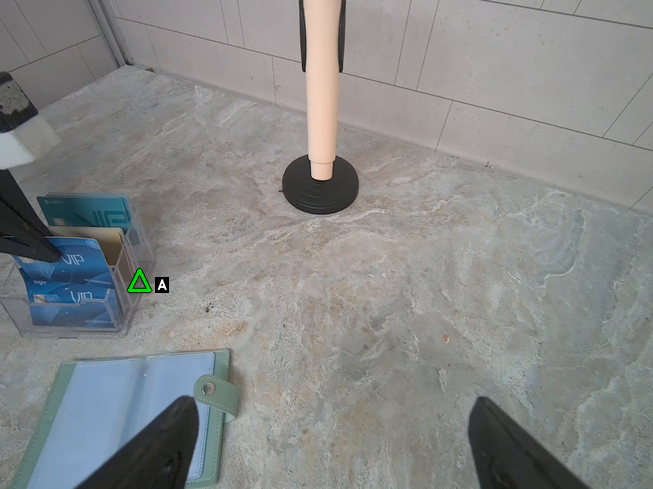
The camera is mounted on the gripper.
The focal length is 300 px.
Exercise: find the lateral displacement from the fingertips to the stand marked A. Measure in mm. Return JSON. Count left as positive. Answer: {"left_mm": 207}
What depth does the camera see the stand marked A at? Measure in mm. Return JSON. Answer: {"result_mm": 336}
